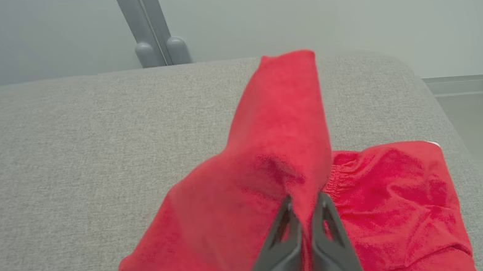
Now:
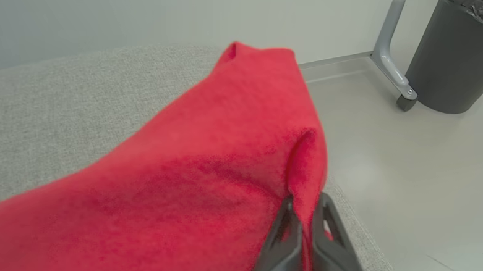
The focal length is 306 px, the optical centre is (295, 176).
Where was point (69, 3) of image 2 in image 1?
[273, 9]
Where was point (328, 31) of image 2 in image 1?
[482, 47]
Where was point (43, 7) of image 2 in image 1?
[254, 10]
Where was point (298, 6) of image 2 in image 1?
[458, 22]
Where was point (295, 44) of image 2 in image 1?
[445, 58]
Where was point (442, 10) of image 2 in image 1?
out of view
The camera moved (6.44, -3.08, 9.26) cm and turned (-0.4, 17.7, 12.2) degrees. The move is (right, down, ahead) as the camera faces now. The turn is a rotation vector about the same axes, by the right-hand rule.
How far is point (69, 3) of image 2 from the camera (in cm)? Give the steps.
Match in image 1: (273, 9)
Lens distortion: too large to triangulate
Depth by eye ≈ 49.5 cm
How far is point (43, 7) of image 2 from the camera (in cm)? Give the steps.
Match in image 1: (254, 10)
Lens distortion: too large to triangulate
Depth by eye ≈ 47.8 cm
